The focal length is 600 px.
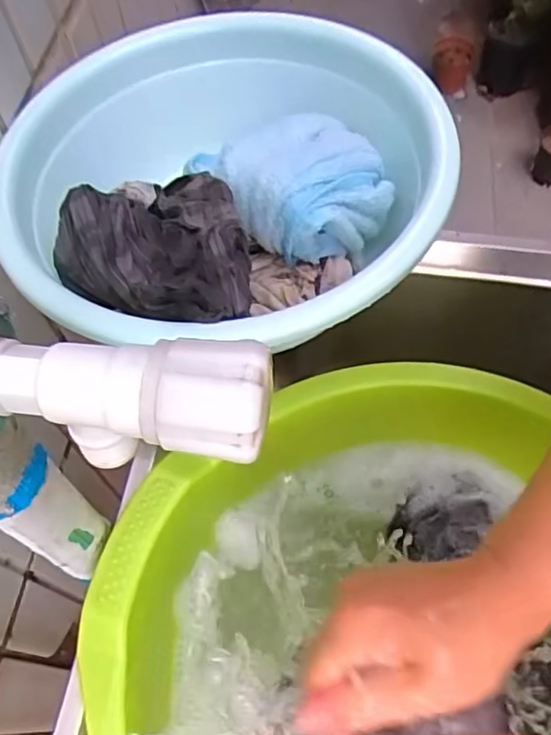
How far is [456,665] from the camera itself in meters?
0.277

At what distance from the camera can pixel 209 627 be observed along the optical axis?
0.357m

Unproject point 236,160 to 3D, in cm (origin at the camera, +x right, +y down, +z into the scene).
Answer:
(-2.7, -14.2, 41.8)

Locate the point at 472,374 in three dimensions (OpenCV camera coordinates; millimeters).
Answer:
(146, 5, 444)

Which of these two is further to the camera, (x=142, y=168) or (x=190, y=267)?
(x=142, y=168)

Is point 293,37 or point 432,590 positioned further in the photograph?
point 293,37

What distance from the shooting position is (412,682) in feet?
0.899

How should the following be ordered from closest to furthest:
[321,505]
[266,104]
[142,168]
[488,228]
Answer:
[321,505], [266,104], [142,168], [488,228]

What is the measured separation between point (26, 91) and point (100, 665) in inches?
17.56

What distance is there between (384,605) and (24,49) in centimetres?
48.1

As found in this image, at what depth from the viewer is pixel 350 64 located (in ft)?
1.611

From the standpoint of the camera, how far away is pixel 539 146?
1.537 meters

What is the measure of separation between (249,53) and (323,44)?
6.7 centimetres

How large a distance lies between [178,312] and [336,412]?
155mm

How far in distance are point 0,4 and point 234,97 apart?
0.197m

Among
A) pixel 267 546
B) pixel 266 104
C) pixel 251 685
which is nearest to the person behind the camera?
pixel 251 685

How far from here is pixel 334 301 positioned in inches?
14.15

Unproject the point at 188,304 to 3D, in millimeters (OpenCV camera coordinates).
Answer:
(-52, -38, 362)

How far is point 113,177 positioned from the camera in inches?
25.09

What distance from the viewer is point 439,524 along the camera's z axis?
0.492 m

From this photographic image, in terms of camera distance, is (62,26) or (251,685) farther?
(62,26)

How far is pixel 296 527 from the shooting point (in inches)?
19.51

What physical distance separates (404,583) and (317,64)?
1.375 feet
